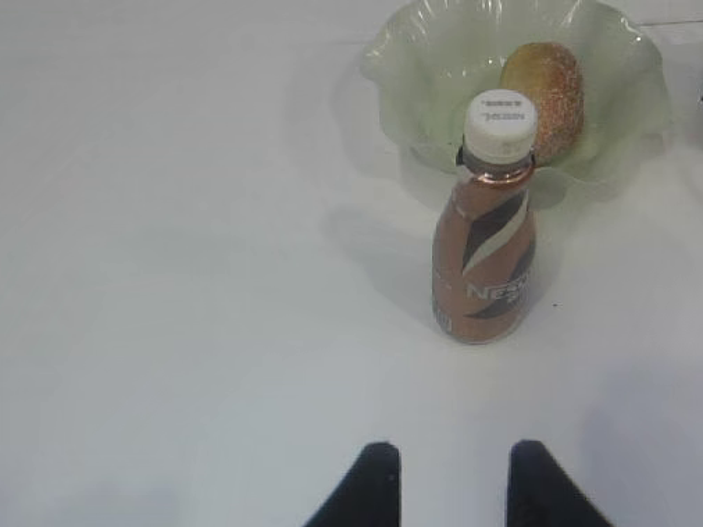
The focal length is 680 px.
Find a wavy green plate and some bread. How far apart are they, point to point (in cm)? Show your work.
Wavy green plate: at (400, 70), depth ≈ 50.3 cm
Bread: at (545, 84), depth ≈ 47.1 cm
Offset in the image plane ≈ 10.3 cm
Depth offset = 50.3 - 47.1 = 3.2 cm
Straight-line distance = √(offset in the image plane² + depth offset²) = √(10.3² + 3.2²) = 10.8 cm
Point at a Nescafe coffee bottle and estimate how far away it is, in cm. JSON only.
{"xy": [486, 264], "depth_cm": 35.8}
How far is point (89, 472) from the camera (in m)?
0.379
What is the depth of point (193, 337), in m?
0.427
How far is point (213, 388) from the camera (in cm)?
40.8
